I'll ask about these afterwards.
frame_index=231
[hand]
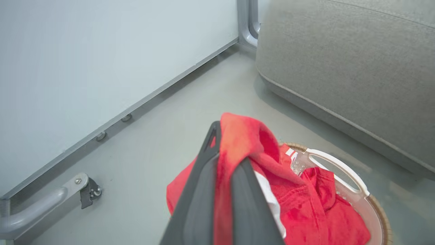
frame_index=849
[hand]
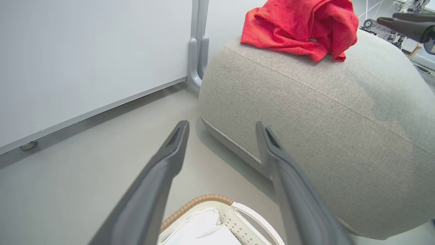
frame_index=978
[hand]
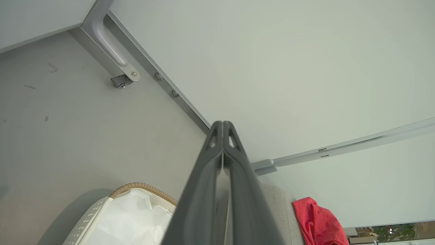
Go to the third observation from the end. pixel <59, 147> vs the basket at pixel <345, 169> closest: The basket at pixel <345, 169>
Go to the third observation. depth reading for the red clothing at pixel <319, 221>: 534 millimeters
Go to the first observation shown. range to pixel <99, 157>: 538 millimeters
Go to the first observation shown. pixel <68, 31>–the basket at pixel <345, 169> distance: 601 millimeters
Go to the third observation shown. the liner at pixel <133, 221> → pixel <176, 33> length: 564 millimeters
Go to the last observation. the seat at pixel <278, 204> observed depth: 563 millimeters
